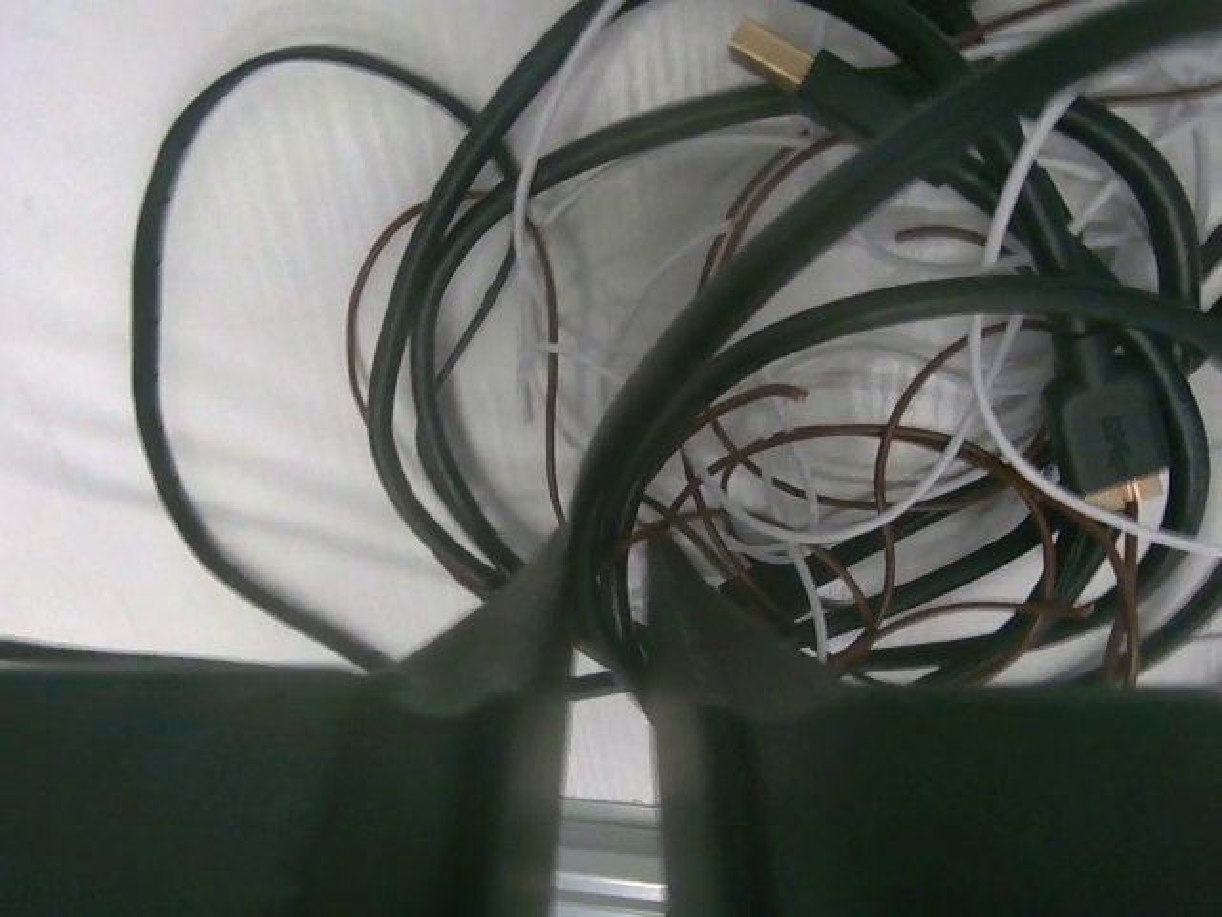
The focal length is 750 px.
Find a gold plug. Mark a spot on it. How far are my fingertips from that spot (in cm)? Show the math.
Where the fingertips would meet: at (606, 557), depth ≈ 14.9 cm
Gold plug: at (778, 62), depth ≈ 12.5 cm
Forward = object depth − fingertip depth = 12.5 − 14.9 = -2.4 cm
Right of the fingertips ≈ 2.9 cm
Down from the fingertips ≈ -8.6 cm
Total distance = √(forward² + right² + down²) = √((-2.4)² + 2.9² + (-8.6)²) = 9.4 cm
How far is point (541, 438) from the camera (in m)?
0.180
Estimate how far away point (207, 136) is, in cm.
16.1
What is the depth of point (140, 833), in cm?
3.0
